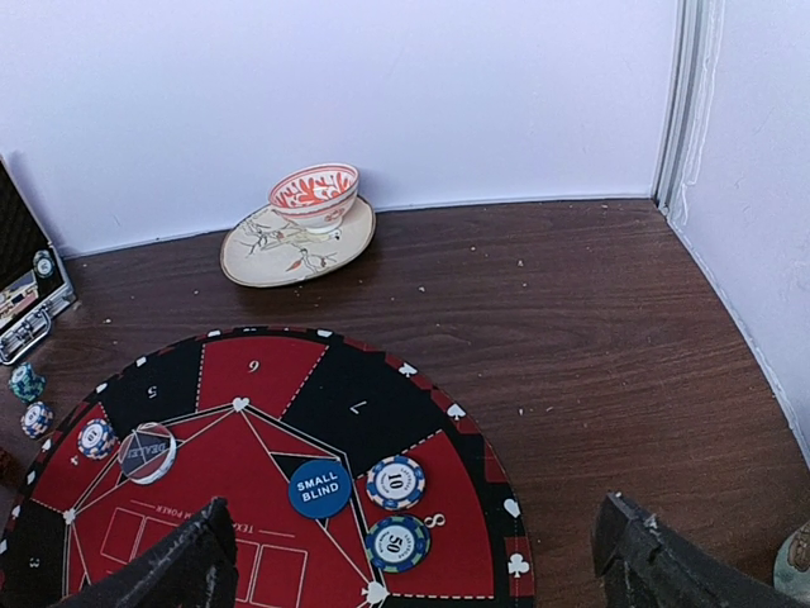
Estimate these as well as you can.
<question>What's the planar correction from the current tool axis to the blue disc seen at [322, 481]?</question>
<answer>left 6.8 centimetres; down 15.3 centimetres</answer>
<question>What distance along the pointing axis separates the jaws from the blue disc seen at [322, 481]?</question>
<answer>~15.2 centimetres</answer>
